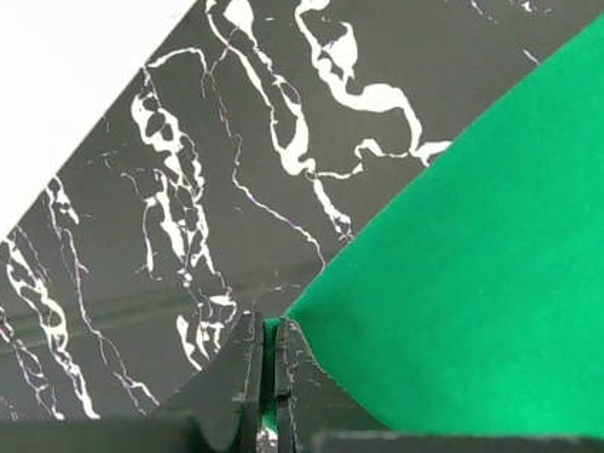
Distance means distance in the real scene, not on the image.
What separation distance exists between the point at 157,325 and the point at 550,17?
243mm

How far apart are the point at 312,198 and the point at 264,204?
0.027 meters

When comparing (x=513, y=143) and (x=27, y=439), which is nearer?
(x=27, y=439)

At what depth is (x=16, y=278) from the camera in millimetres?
383

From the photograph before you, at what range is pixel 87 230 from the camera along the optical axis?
1.121ft

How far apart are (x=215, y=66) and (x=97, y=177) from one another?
0.351 feet

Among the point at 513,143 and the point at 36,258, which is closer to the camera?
the point at 513,143

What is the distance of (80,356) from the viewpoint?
0.352 m

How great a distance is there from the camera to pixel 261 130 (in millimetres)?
274

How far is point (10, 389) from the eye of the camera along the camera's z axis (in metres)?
0.395

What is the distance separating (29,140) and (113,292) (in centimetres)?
10.4

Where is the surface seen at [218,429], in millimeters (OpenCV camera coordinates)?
(-12, 28, 76)

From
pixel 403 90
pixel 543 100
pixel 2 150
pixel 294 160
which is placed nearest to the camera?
pixel 543 100

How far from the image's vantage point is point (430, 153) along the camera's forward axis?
233mm

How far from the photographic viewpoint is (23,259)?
37.7 cm

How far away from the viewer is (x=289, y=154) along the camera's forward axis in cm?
26.6

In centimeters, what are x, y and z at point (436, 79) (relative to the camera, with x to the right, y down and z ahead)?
(5.4, -5.9, 23.1)

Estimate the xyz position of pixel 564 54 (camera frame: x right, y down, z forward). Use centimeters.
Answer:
(8.9, -5.8, 19.4)

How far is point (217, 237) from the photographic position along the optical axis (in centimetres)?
29.0

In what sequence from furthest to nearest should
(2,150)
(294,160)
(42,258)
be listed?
(42,258), (2,150), (294,160)

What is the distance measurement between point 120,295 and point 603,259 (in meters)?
0.255

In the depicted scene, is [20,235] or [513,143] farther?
[20,235]

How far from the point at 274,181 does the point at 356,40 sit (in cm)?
7.4
